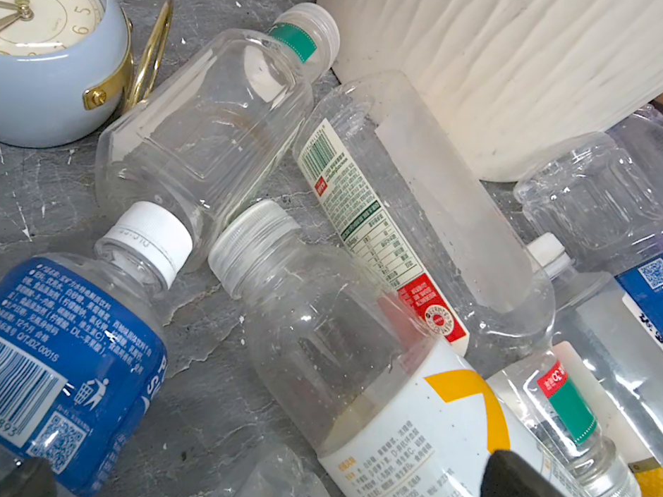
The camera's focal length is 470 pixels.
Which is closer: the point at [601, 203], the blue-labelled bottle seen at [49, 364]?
the blue-labelled bottle seen at [49, 364]
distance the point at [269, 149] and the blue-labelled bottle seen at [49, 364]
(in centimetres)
about 12.0 cm
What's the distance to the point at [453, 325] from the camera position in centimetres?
about 20.8 cm
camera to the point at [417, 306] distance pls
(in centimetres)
about 21.6 cm
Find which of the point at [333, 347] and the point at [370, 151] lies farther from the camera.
the point at [370, 151]
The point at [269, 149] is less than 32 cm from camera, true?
yes
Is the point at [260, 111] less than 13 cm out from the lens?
no
